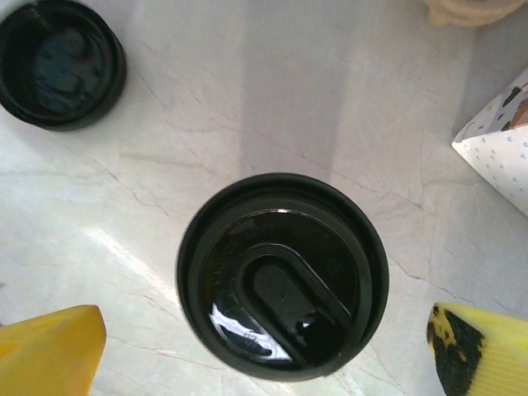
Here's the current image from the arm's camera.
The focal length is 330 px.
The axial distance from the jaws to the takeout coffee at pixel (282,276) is 1.2 inches.
